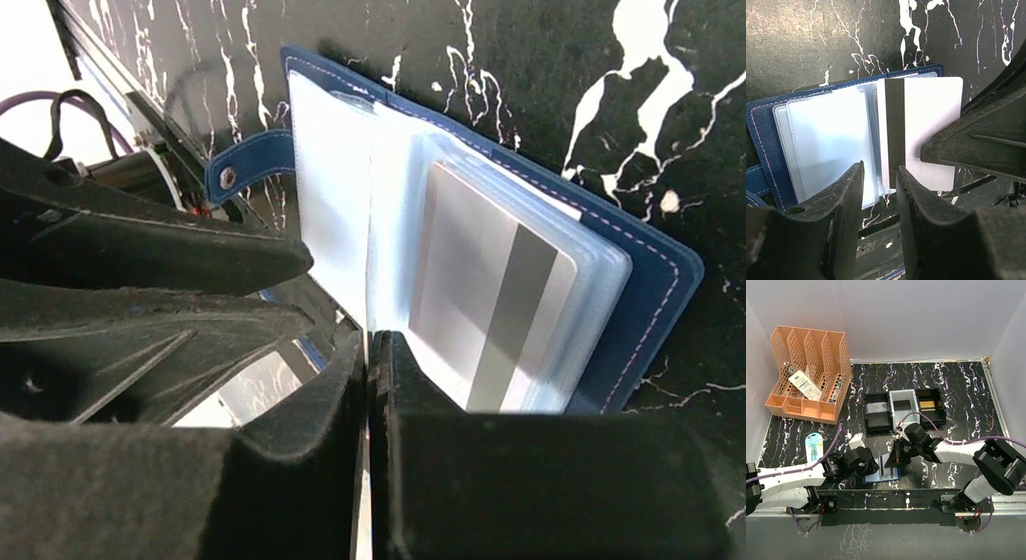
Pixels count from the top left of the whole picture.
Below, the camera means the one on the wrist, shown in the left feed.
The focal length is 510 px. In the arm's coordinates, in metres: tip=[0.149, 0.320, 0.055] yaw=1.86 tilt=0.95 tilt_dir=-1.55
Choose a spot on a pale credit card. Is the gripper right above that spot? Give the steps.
Pale credit card: pixel (496, 297)
Spot straight below the gripper: (445, 301)
Gap right in the image ≈ 0.019 m
Gap up in the image ≈ 0.015 m
Image right, in the arm's axes = (cos(yaw), sin(yaw)) = (cos(1.86), sin(1.86)) = (-0.285, 0.958)
Image up, in the arm's axes = (-sin(yaw), cos(yaw)) = (-0.958, -0.285)
Move = gap right × image right + gap up × image up = 0.019 × (-0.285, 0.958) + 0.015 × (-0.958, -0.285) = (-0.020, 0.014) m
Target = tip + move = (0.149, 0.320) + (-0.020, 0.014) = (0.129, 0.334) m
Length of the move = √((-0.020)² + 0.014²) = 0.024 m
Lined up (within 0.02 m)? 0.024 ≥ 0.02, so no
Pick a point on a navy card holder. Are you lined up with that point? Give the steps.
Navy card holder: pixel (647, 314)
Spot straight below the gripper: (445, 301)
Gap right in the image ≈ 0.056 m
Gap up in the image ≈ 0.031 m (measured in the arm's xy plane; from this camera angle, the point appears below the landing spot)
Image right, in the arm's axes = (cos(yaw), sin(yaw)) = (cos(1.86), sin(1.86)) = (-0.285, 0.958)
Image up, in the arm's axes = (-sin(yaw), cos(yaw)) = (-0.958, -0.285)
Move = gap right × image right + gap up × image up = 0.056 × (-0.285, 0.958) + 0.031 × (-0.958, -0.285) = (-0.046, 0.045) m
Target = tip + move = (0.149, 0.320) + (-0.046, 0.045) = (0.103, 0.365) m
Length of the move = √((-0.046)² + 0.045²) = 0.064 m
Lined up (within 0.02 m)? 0.064 ≥ 0.02, so no
